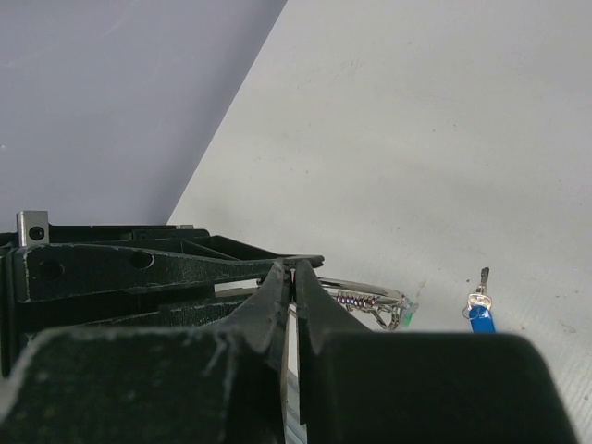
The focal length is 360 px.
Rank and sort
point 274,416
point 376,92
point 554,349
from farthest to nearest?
point 376,92, point 554,349, point 274,416

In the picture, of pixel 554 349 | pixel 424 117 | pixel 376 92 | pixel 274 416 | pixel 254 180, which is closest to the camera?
pixel 274 416

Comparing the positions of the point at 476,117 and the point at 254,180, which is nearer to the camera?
the point at 476,117

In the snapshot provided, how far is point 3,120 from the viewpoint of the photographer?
582 mm

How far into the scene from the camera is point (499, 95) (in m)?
0.458

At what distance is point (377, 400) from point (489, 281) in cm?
43.3

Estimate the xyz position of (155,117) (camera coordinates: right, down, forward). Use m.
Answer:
(-0.295, -0.225, 0.748)

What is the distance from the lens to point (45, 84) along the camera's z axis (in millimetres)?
600

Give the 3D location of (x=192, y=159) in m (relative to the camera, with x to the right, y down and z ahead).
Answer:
(-0.246, -0.153, 0.845)

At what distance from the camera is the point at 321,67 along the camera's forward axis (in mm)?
658

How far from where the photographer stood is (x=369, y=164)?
0.541m

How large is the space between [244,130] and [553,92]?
0.518 metres

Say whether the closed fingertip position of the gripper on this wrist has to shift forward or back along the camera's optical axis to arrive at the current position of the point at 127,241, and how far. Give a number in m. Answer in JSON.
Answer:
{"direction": "forward", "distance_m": 0.028}

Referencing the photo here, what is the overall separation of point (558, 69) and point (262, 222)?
465 millimetres

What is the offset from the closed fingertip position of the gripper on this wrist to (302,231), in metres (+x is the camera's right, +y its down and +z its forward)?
(0.009, -0.006, 0.428)

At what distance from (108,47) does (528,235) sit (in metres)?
0.724

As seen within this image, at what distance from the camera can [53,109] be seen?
621 millimetres

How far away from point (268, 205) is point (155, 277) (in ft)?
1.590

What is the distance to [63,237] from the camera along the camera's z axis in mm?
181

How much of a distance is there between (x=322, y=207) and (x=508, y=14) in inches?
14.44

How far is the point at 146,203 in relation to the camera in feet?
2.656

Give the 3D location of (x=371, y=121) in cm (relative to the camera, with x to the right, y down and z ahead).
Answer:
(11.5, -16.1, 56.1)

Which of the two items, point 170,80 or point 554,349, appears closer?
point 554,349

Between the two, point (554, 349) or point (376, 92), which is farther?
point (376, 92)

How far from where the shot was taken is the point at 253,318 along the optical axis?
85 mm

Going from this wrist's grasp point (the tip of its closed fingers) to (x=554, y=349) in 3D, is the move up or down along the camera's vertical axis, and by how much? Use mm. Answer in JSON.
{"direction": "down", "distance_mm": 107}

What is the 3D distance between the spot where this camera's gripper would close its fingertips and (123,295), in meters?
0.072
